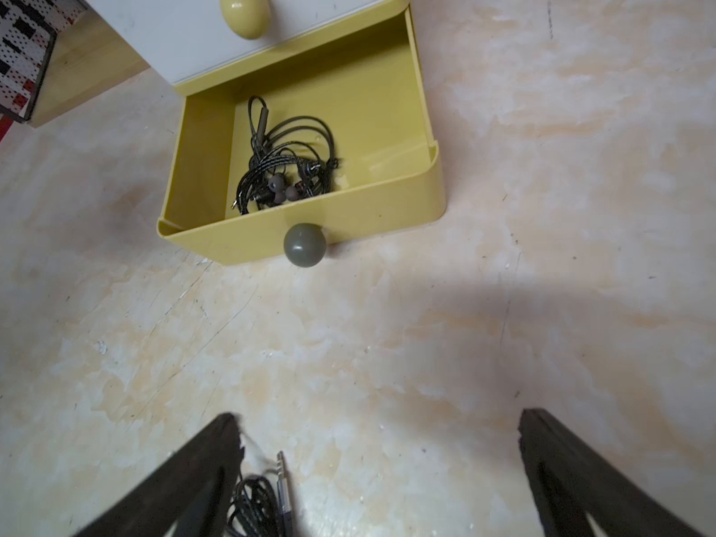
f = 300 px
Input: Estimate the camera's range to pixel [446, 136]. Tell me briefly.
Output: The depth of pixel [446, 136] is 239 mm.
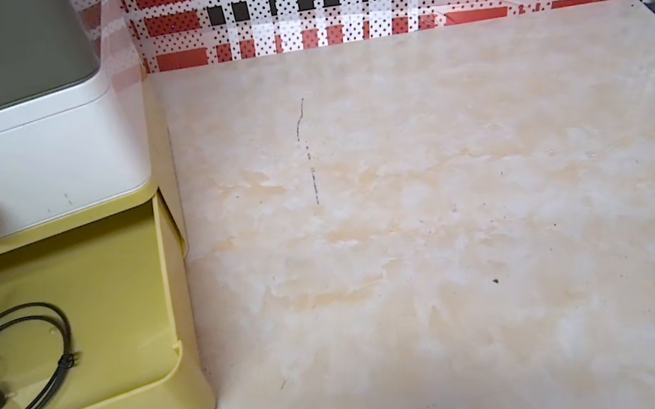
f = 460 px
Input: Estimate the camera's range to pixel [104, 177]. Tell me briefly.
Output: The depth of pixel [104, 177] is 270 mm.
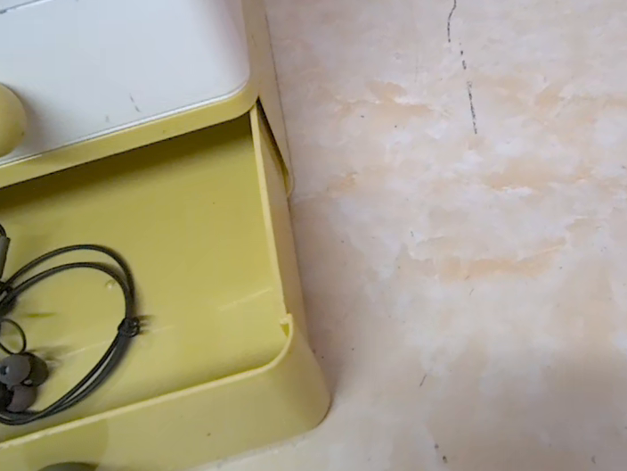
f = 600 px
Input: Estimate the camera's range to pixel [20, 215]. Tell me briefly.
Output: The depth of pixel [20, 215] is 371 mm.
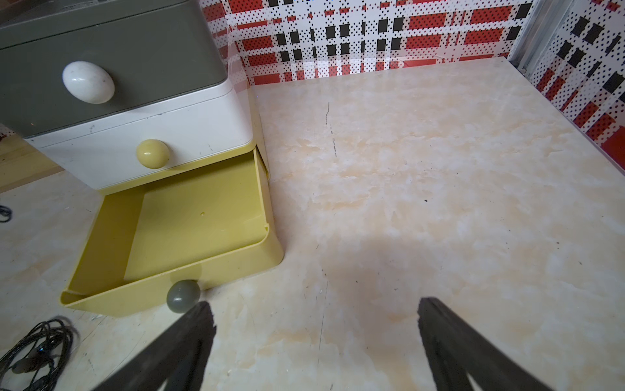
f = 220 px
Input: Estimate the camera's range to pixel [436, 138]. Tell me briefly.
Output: The depth of pixel [436, 138] is 340 mm.
